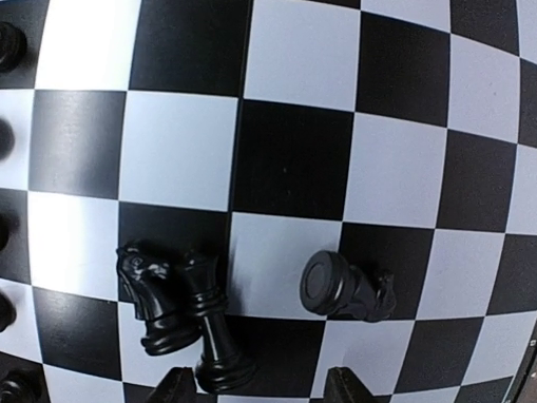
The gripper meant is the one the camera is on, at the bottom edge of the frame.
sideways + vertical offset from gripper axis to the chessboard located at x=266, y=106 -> It's 2 mm right and 71 mm up.
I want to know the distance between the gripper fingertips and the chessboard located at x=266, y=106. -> Around 79 mm, I'd say.
